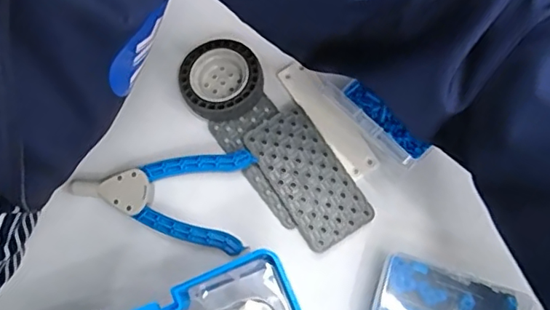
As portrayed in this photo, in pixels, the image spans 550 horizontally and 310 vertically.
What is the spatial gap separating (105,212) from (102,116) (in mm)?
122

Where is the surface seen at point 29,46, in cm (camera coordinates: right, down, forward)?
(-9.9, -4.4, 21.4)

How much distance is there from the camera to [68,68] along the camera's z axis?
0.238 metres

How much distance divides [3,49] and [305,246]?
0.798 feet

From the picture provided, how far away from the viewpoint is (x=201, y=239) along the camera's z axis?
0.370 meters

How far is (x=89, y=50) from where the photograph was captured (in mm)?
237

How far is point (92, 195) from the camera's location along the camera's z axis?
0.386 m

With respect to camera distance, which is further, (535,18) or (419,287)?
(419,287)

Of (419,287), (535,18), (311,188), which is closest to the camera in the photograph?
(535,18)

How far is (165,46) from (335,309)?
23.5cm

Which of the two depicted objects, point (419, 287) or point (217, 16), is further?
point (217, 16)

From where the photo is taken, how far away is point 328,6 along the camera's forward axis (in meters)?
0.246

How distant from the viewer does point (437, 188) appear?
1.253 ft

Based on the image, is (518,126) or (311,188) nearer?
(518,126)

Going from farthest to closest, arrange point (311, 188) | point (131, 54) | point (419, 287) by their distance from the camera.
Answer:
point (311, 188)
point (419, 287)
point (131, 54)

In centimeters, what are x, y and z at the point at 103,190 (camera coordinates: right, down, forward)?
(-12.2, 2.5, 37.8)

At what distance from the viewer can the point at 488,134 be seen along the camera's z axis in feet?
0.803

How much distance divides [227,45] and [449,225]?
0.208 metres

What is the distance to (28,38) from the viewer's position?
210mm

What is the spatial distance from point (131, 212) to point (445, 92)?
0.229m

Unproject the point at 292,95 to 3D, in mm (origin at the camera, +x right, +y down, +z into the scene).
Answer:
(13, -45, 400)

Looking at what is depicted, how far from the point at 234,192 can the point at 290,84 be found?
9.2 centimetres

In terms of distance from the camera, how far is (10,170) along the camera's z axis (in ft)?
0.749
